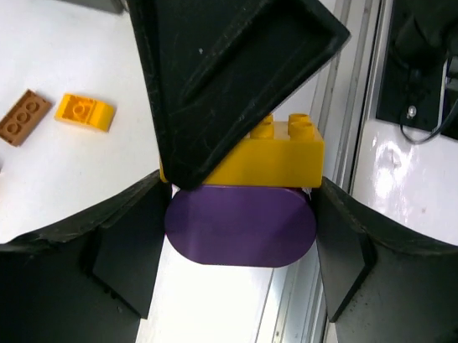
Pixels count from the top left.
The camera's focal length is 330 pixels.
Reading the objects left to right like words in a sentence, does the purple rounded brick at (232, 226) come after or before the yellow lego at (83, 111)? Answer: after
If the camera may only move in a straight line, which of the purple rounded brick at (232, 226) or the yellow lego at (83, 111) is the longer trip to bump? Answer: the yellow lego
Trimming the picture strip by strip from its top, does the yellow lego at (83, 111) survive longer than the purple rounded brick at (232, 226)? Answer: no
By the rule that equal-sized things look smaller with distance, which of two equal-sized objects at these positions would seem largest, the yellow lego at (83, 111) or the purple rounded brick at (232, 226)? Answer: the purple rounded brick
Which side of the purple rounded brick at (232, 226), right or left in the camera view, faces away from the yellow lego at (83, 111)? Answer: right
